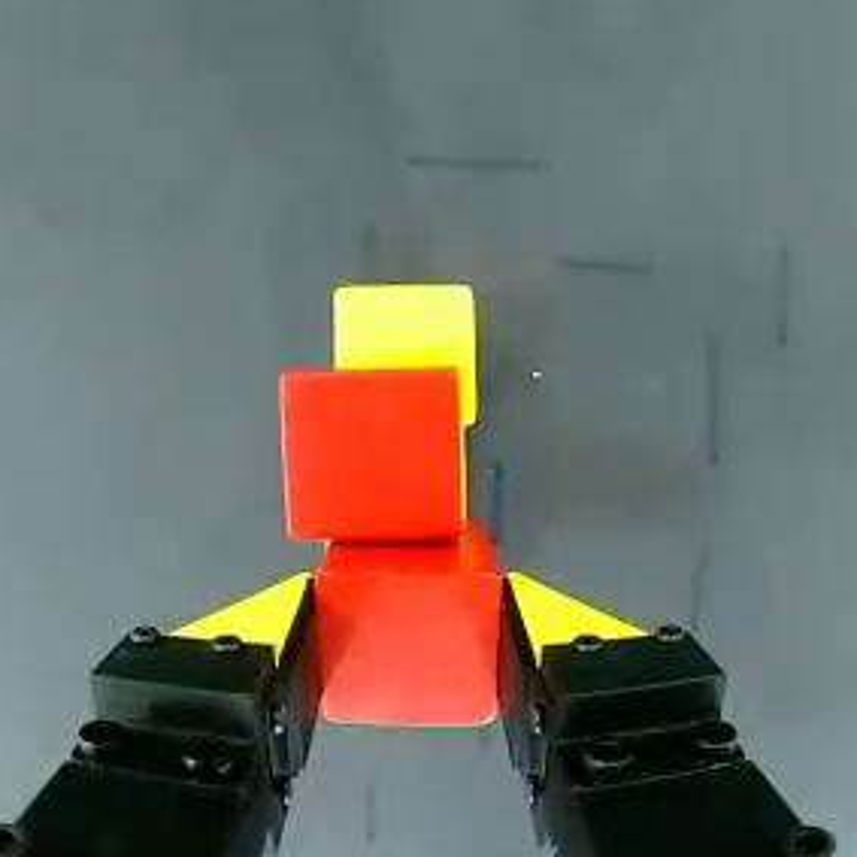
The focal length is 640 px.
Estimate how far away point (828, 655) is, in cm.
22.4
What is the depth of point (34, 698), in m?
0.22
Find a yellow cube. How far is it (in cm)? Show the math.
Location: (383, 325)
Opposite edges: (334, 355), (473, 355)
Apparent span = 473 - 334 = 139 px
True span ≈ 3.0 cm
Depth = focal length * true span / apparent span = 640 * 3.0 / 139 = 13.8 cm
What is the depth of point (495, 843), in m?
0.22
